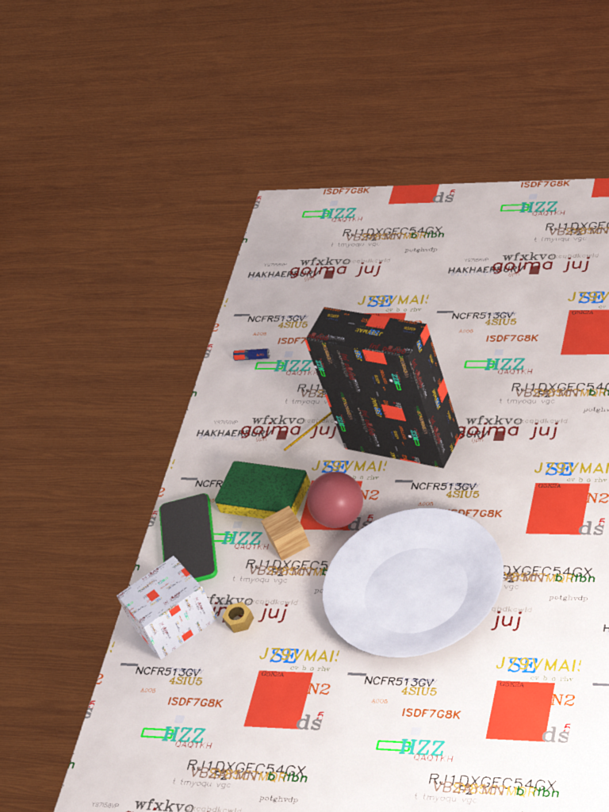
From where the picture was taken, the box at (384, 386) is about 2.73 metres away.
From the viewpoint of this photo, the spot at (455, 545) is 2.71 metres away.
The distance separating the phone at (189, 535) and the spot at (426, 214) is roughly 0.63 metres.
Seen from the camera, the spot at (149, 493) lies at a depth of 3.84 metres.
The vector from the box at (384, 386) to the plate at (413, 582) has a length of 0.25 metres.
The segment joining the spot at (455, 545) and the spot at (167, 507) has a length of 0.41 metres.
